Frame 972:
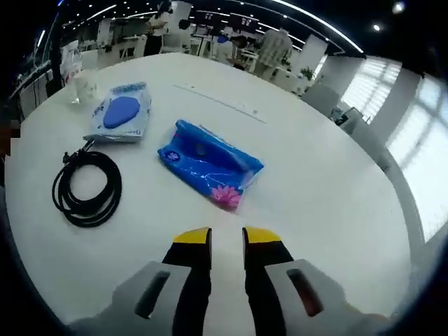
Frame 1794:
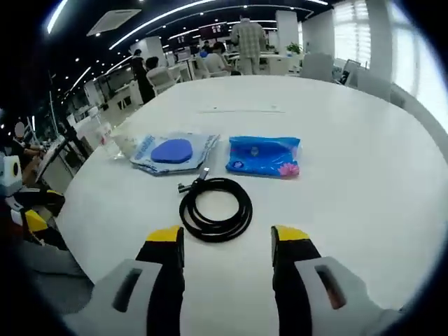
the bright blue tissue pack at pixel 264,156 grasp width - 7cm
